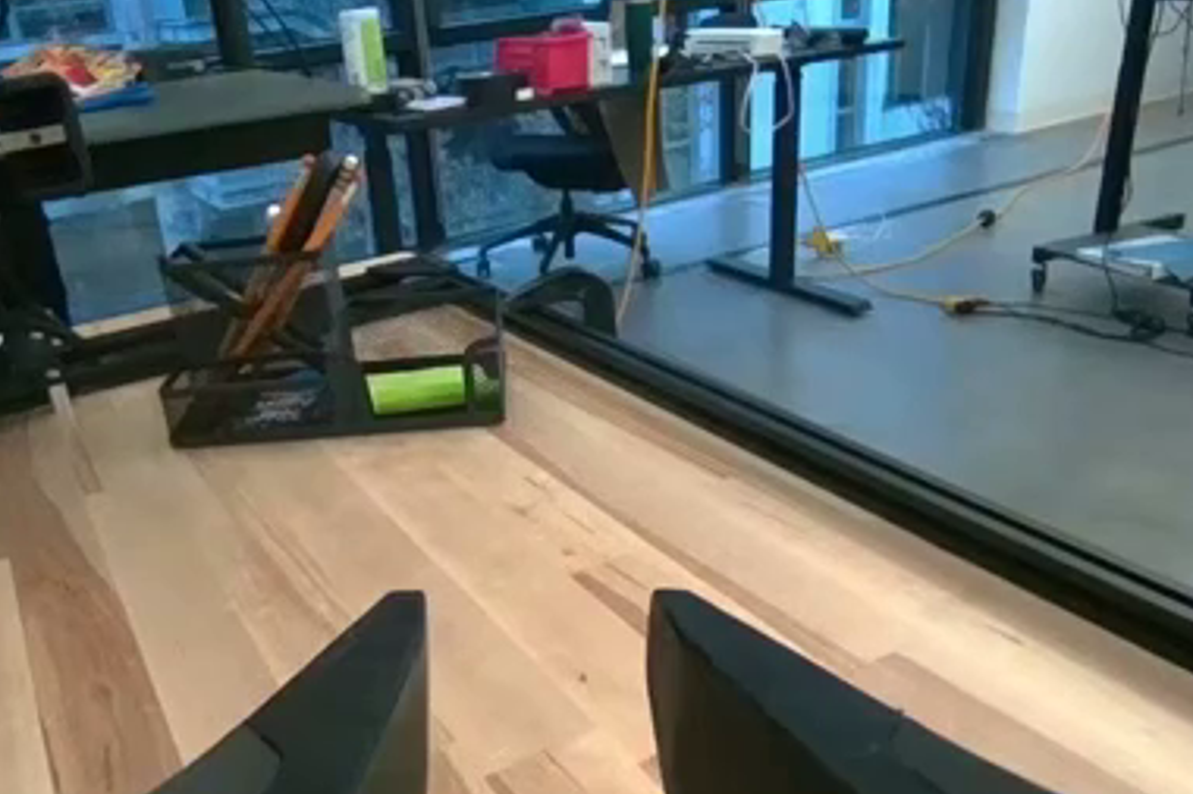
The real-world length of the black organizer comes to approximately 227 mm.
